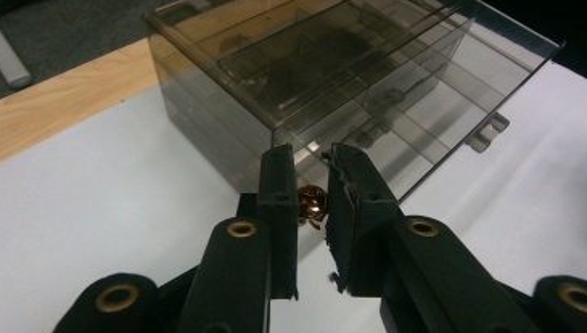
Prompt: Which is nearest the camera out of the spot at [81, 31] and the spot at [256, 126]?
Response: The spot at [256, 126].

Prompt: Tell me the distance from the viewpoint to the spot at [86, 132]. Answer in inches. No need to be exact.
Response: About 11 inches.

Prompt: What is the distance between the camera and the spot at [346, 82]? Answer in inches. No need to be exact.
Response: About 8 inches.

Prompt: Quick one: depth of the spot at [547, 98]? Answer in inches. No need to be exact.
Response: About 15 inches.

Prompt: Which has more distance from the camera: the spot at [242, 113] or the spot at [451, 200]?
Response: The spot at [451, 200].

